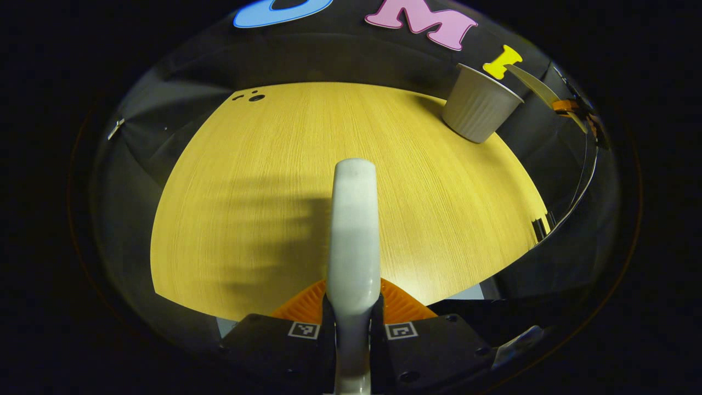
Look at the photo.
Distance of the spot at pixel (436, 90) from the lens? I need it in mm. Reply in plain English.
About 515 mm.
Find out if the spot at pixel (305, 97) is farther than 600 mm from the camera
no
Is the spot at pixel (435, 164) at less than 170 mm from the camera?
no
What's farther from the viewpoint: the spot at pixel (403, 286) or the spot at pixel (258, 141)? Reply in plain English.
The spot at pixel (258, 141), it's more distant.
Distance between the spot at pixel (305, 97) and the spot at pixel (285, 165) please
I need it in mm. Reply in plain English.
Roughly 299 mm.
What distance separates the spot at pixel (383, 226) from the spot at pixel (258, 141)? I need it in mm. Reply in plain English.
They're about 302 mm apart.
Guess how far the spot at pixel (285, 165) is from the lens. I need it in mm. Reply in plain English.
It's 280 mm away.
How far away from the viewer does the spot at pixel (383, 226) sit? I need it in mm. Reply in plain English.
The spot at pixel (383, 226) sits about 249 mm away.
